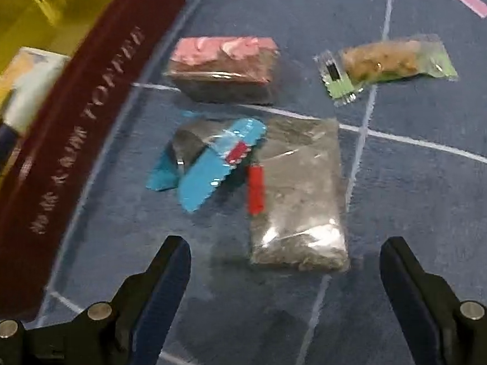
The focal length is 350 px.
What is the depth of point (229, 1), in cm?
20.7
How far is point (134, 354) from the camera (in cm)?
6.2
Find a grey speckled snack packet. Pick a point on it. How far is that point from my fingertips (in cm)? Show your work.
Where the fingertips would meet: pixel (287, 248), depth ≈ 12.9 cm
Grey speckled snack packet: pixel (299, 226), depth ≈ 11.9 cm
Forward = object depth − fingertip depth = 11.9 − 12.9 = -1.0 cm
Right of the fingertips ≈ 0.4 cm
Down from the fingertips ≈ -1.1 cm
Straight-line distance = √(forward² + right² + down²) = √((-1.0)² + 0.4² + (-1.1)²) = 1.5 cm
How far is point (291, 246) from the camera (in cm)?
11.6
